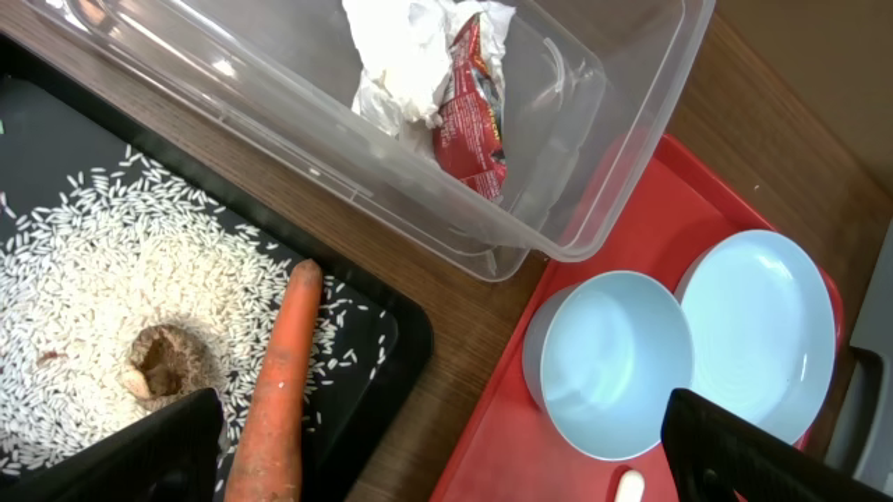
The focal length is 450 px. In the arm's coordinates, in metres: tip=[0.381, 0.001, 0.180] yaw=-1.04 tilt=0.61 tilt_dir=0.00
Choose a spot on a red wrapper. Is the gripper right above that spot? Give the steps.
Red wrapper: at (469, 154)
Where the gripper would land: (339, 325)
Gap right in the image ≈ 0.062 m
Gap up in the image ≈ 0.098 m
Image right, in the arm's axes = (cos(yaw), sin(yaw)) = (cos(-1.04), sin(-1.04)) = (0.506, -0.862)
Image up, in the arm's axes = (-sin(yaw), cos(yaw)) = (0.862, 0.506)
Move = gap right × image right + gap up × image up = 0.062 × (0.506, -0.862) + 0.098 × (0.862, 0.506) = (0.116, -0.004) m
New position = tip + move = (0.381, 0.001) + (0.116, -0.004) = (0.497, -0.003) m
Distance to move = √(0.116² + (-0.004)²) = 0.116 m
Lined up (within 0.02 m)? 0.116 ≥ 0.02, so no
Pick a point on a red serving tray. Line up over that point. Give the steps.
Red serving tray: at (516, 465)
Where the gripper would land: (339, 325)
Gap right in the image ≈ 0.123 m
Gap up in the image ≈ -0.099 m
Image right, in the arm's axes = (cos(yaw), sin(yaw)) = (cos(-1.04), sin(-1.04)) = (0.506, -0.862)
Image up, in the arm's axes = (-sin(yaw), cos(yaw)) = (0.862, 0.506)
Move = gap right × image right + gap up × image up = 0.123 × (0.506, -0.862) + (-0.099) × (0.862, 0.506) = (-0.023, -0.156) m
New position = tip + move = (0.381, 0.001) + (-0.023, -0.156) = (0.358, -0.155) m
Distance to move = √((-0.023)² + (-0.156)²) = 0.158 m
Lined up already (within 0.02 m)? 0.158 ≥ 0.02, so no
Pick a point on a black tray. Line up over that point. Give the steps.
Black tray: at (78, 133)
Where the gripper would land: (339, 325)
Gap right in the image ≈ -0.135 m
Gap up in the image ≈ 0.101 m
Image right, in the arm's axes = (cos(yaw), sin(yaw)) = (cos(-1.04), sin(-1.04)) = (0.506, -0.862)
Image up, in the arm's axes = (-sin(yaw), cos(yaw)) = (0.862, 0.506)
Move = gap right × image right + gap up × image up = -0.135 × (0.506, -0.862) + 0.101 × (0.862, 0.506) = (0.019, 0.167) m
New position = tip + move = (0.381, 0.001) + (0.019, 0.167) = (0.400, 0.168) m
Distance to move = √(0.019² + 0.167²) = 0.168 m
Lined up already (within 0.02 m)? 0.168 ≥ 0.02, so no
